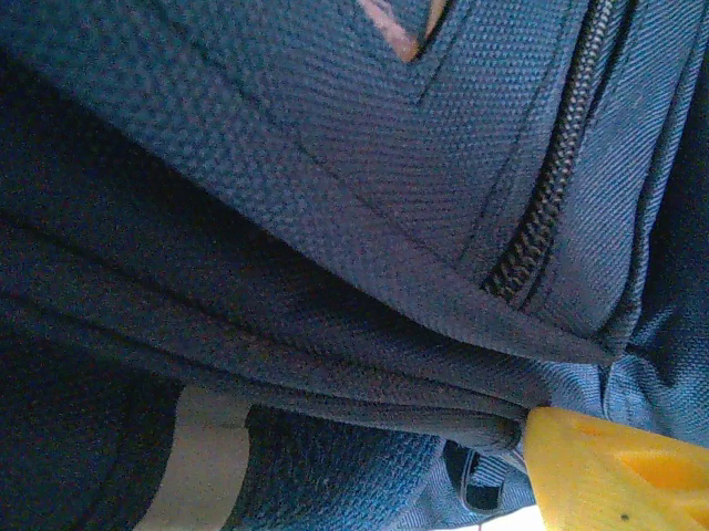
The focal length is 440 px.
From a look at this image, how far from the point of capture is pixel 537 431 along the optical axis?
88 mm

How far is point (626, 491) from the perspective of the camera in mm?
62

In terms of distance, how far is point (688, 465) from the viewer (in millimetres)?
69

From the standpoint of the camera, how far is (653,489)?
60 mm

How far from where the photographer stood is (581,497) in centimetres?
7.3

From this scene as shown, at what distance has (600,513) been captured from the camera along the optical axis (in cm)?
6.7

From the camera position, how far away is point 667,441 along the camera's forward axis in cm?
7.4

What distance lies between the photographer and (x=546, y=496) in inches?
3.27

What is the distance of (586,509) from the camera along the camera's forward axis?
0.233 ft
